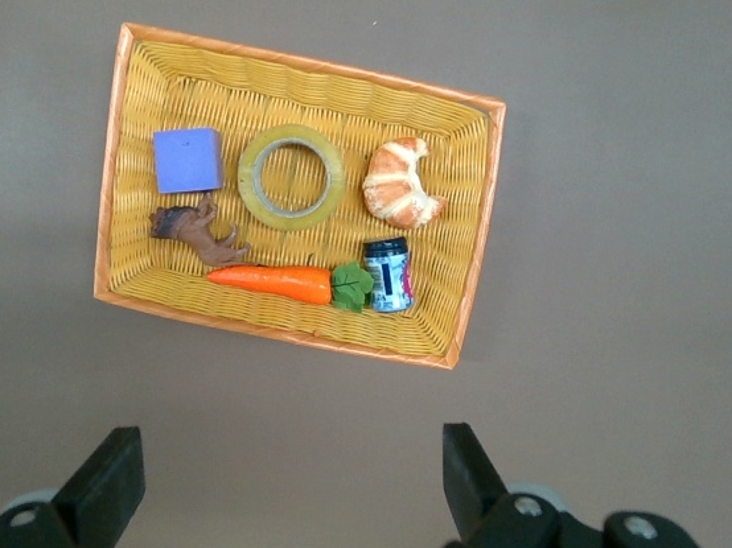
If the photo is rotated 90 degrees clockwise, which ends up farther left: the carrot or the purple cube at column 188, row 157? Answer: the carrot
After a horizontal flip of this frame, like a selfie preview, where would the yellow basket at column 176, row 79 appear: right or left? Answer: right
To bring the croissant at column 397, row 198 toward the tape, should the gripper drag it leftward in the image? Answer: yes
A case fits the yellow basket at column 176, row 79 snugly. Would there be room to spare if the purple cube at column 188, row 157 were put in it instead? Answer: yes
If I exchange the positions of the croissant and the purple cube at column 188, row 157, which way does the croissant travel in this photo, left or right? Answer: left
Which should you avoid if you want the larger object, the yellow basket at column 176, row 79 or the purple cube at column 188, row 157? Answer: the purple cube
